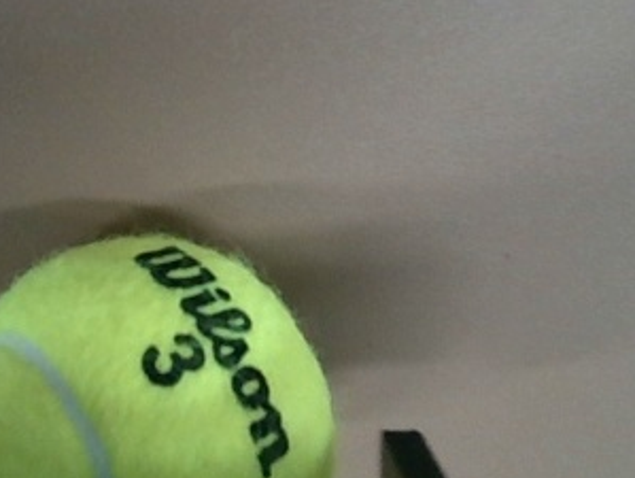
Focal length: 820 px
How far does the camera sit from the ball at column 136, row 436? 4.6 inches.
Using depth, how far is the surface at column 468, row 13 from the ball at column 136, row 436? 3.6 inches.
What's nearer the camera in this picture, the surface at column 83, row 149 or the surface at column 136, row 330? The surface at column 136, row 330.
Which is nearer in depth, the surface at column 508, row 406 or the surface at column 468, row 13? The surface at column 468, row 13.
